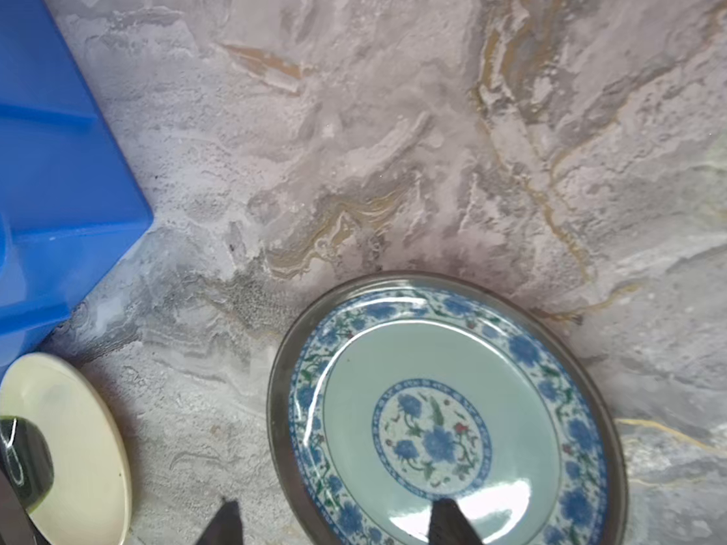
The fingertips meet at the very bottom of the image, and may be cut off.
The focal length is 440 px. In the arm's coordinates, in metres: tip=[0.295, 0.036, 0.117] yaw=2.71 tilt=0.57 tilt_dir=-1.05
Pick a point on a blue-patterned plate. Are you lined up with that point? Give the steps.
Blue-patterned plate: at (443, 441)
Where the gripper would land: (449, 367)
Error right in the picture ≈ -0.001 m
Error up in the picture ≈ -0.033 m
Picture right, in the arm's axes = (cos(yaw), sin(yaw)) = (cos(2.71), sin(2.71)) = (-0.908, 0.418)
Picture up, in the arm's axes = (-sin(yaw), cos(yaw)) = (-0.418, -0.908)
Move = error right × picture right + error up × picture up = -0.001 × (-0.908, 0.418) + (-0.033) × (-0.418, -0.908) = (0.015, 0.030) m
New position = tip + move = (0.295, 0.036) + (0.015, 0.030) = (0.310, 0.066) m
Distance to move = √(0.015² + 0.030²) = 0.034 m
Lined up (within 0.02 m)? 0.034 ≥ 0.02, so no
